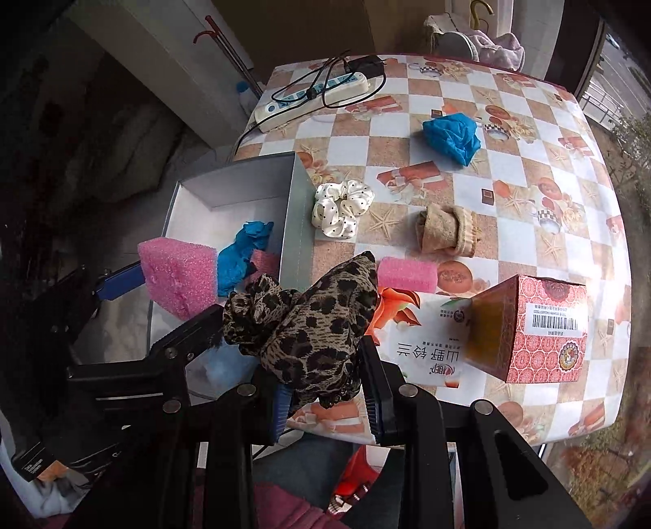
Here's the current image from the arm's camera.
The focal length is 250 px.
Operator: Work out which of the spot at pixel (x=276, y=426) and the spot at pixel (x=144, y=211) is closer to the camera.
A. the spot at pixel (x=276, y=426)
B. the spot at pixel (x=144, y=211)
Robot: A
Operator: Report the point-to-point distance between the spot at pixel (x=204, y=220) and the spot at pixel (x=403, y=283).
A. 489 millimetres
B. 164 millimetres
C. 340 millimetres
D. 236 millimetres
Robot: C
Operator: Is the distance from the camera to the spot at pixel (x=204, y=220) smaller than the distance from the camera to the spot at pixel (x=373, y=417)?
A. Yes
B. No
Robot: B
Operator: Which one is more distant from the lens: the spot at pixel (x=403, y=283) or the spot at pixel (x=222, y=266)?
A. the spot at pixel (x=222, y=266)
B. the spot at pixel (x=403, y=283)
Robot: A
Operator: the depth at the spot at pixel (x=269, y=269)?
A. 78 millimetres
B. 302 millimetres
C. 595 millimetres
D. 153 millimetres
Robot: B
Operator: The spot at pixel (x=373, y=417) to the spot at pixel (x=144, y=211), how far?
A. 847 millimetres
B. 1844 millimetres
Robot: B
